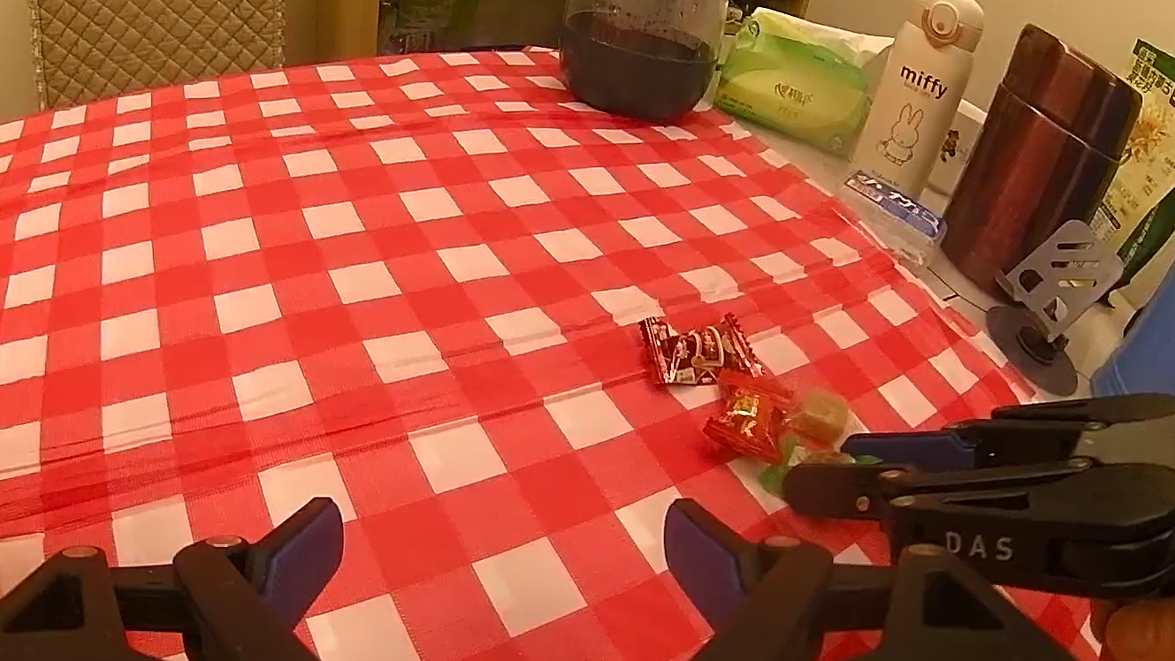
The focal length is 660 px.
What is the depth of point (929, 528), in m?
0.144
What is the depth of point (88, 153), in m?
0.367
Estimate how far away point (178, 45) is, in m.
0.882
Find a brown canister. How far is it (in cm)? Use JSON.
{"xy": [1045, 130], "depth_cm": 32.0}
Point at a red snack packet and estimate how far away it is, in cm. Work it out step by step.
Pixel: (677, 358)
Edges: (699, 329), (702, 384)
Span in pixels = √((702 − 699)² + (384 − 329)²) = 55 px
Actual span ≈ 2.5 cm
Distance from the camera = focal length × actual span / span in pixels = 660 × 2.5 / 55 = 30.0 cm
